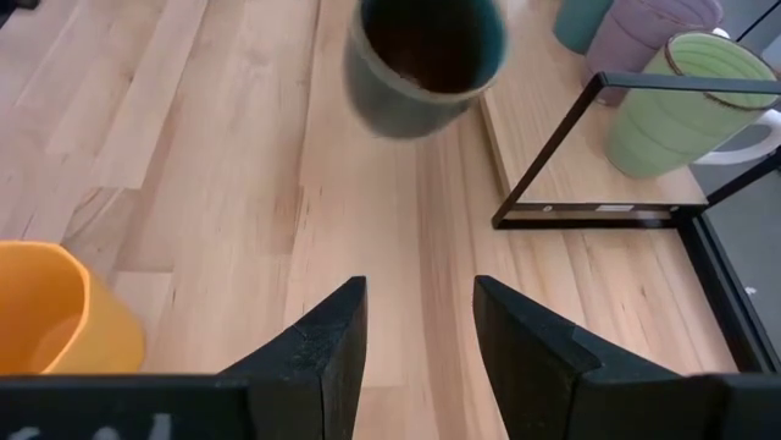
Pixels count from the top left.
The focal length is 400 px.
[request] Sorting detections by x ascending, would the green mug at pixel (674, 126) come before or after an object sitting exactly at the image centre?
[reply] After.
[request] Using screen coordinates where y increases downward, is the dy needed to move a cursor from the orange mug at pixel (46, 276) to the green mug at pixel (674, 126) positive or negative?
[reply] Negative.
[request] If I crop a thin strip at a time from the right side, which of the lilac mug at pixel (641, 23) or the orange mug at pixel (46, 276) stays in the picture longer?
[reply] The orange mug.
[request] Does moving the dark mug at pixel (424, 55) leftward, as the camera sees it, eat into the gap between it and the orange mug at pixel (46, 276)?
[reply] Yes.
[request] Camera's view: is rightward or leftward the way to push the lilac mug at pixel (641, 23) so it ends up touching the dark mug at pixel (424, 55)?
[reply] Leftward.
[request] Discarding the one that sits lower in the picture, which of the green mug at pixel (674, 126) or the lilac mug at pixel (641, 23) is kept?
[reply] The lilac mug.
